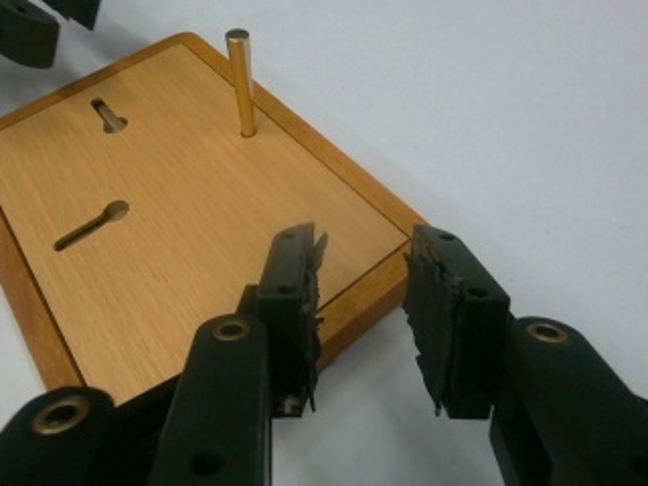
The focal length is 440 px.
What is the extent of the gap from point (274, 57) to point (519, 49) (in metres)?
0.128

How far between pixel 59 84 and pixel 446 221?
21.6 cm

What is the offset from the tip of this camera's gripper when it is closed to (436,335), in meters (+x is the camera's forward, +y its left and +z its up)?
(-0.030, -0.014, -0.011)

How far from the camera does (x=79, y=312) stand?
134 millimetres

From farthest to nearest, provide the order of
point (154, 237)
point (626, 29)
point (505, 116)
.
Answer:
point (626, 29) > point (505, 116) > point (154, 237)

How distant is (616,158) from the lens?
0.598ft

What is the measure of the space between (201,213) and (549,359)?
12.0 cm

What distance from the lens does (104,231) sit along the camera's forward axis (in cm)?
15.1

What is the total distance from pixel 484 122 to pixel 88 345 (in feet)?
0.590

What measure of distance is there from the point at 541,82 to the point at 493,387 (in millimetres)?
185

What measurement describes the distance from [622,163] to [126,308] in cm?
19.7

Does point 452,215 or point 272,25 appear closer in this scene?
point 452,215

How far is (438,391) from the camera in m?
0.081

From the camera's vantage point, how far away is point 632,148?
7.28 inches

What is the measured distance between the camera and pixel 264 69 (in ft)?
0.757

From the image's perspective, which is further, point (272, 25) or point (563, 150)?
point (272, 25)

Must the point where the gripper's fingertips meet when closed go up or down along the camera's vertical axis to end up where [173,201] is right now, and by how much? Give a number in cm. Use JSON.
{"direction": "up", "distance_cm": 2.1}

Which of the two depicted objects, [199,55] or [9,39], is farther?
[199,55]

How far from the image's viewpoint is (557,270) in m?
0.156

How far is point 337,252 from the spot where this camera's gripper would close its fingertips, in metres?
0.029

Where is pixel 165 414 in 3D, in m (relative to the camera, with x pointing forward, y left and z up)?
(0.066, 0.024, -0.026)

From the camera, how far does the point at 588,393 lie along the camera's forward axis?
0.190 ft

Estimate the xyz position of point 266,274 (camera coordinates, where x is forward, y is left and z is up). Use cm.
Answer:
(8.2, 1.1, -0.6)

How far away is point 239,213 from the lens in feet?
0.500

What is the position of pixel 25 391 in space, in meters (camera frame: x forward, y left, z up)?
(0.142, 0.098, -0.049)

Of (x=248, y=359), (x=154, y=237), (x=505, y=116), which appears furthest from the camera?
(x=505, y=116)

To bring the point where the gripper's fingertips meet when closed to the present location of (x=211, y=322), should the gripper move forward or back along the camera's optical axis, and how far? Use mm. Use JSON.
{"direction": "back", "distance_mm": 40}
